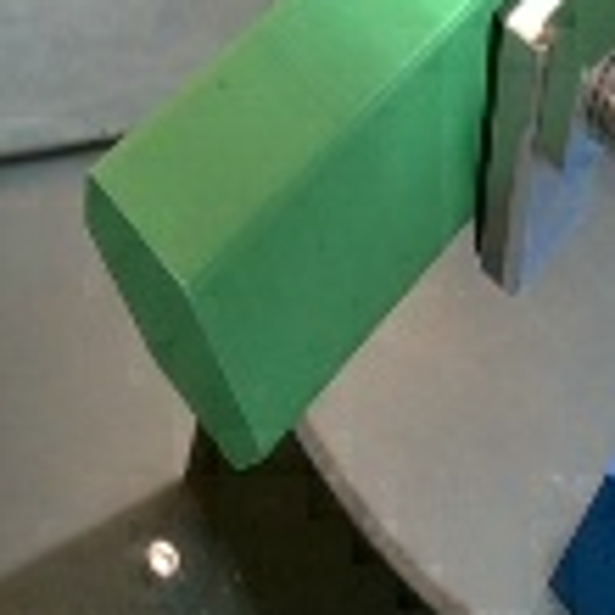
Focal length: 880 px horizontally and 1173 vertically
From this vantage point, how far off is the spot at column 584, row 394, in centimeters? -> 42.5
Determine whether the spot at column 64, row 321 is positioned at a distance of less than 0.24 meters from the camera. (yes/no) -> No.
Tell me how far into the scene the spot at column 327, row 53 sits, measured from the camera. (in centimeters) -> 11.1
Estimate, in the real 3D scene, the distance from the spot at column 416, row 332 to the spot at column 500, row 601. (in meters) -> 0.117
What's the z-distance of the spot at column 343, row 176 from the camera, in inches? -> 4.3
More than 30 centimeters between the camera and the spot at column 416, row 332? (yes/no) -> Yes.
